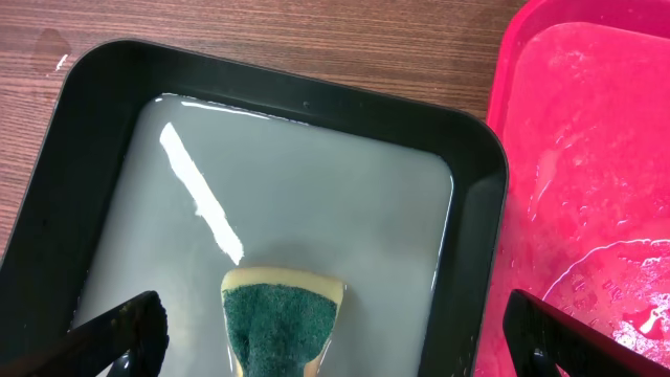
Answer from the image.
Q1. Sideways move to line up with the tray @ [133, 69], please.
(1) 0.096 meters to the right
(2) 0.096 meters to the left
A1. 2

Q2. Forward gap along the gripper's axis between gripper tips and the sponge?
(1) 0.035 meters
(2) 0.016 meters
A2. 1

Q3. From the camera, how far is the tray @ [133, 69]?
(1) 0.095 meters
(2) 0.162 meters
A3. 2

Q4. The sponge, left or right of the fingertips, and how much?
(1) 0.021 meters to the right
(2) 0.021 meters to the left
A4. 2

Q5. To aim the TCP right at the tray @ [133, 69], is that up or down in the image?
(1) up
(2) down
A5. 1

